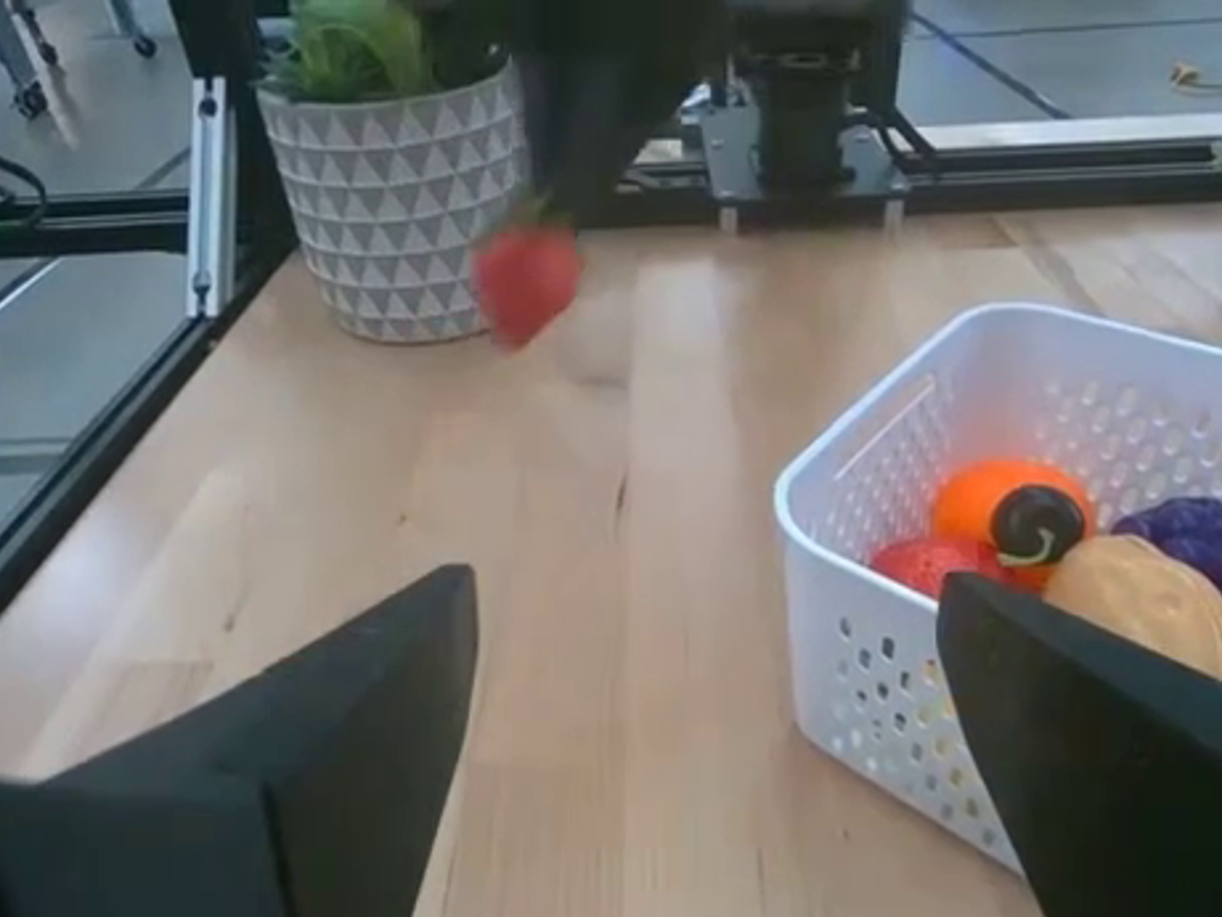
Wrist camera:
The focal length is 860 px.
Distance from the strawberry at (528, 261) to the white patterned plant pot at (401, 170)? Measure in centimeters. A rough figure will do. 18 cm
What does the strawberry at (528, 261) measure across? Measure in centimeters. A rough figure will do. 4 cm
I need to know which of the white patterned plant pot at (401, 170) and the strawberry at (528, 261) is farther from the camera. the white patterned plant pot
